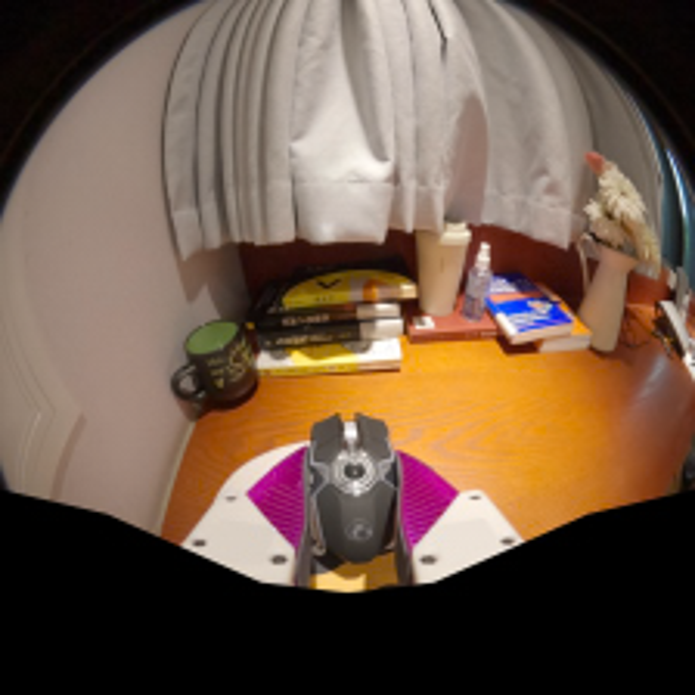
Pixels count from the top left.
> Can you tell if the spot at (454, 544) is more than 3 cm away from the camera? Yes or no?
yes
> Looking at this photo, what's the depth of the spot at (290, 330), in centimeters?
40.3 cm
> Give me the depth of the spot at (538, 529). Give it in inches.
6.8 in
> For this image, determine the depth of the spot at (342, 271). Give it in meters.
0.476 m
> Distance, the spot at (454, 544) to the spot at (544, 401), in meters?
0.347 m
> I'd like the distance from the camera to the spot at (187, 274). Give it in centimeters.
33.2 cm
